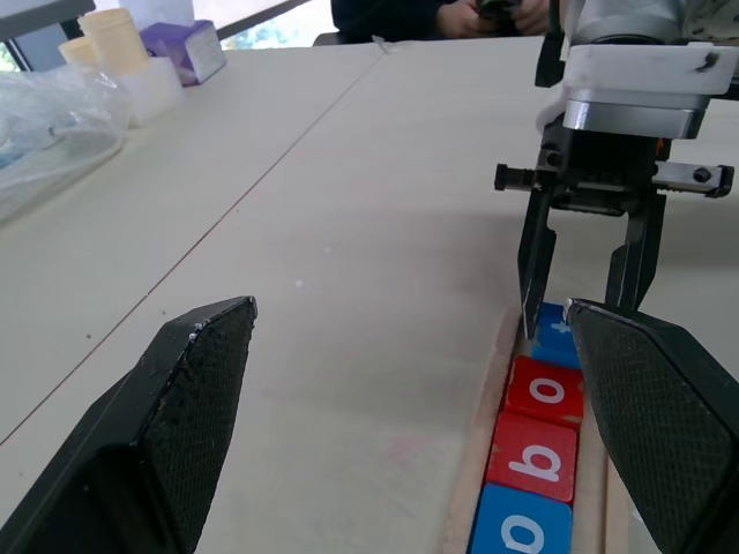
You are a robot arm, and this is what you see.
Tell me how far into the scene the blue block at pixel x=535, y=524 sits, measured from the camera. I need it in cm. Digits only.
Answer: 15.8
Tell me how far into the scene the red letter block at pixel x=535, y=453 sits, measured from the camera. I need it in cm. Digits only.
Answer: 17.7
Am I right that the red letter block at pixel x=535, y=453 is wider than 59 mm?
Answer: Nope
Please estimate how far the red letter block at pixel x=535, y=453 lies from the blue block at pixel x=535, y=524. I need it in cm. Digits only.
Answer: 2.7
